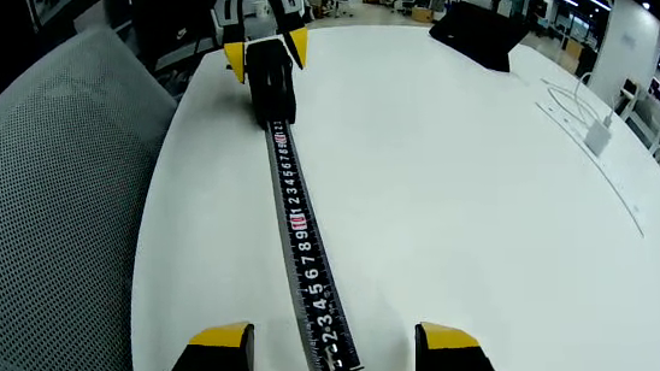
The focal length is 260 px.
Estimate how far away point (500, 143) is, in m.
0.238
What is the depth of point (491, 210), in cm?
18.4
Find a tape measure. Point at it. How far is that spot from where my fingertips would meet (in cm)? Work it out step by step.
Where the fingertips would meet: pixel (334, 322), depth ~ 12.5 cm
Tape measure: pixel (329, 345), depth ~ 12.1 cm
Ahead = object depth - fingertip depth = 12.1 - 12.5 = -0.4 cm
Right of the fingertips ~ -0.3 cm
Down from the fingertips ~ 1.2 cm
Total distance = sqrt(ahead**2 + right**2 + down**2) = sqrt((-0.4)**2 + (-0.3)**2 + 1.2**2) = 1.3 cm
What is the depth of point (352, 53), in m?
0.401
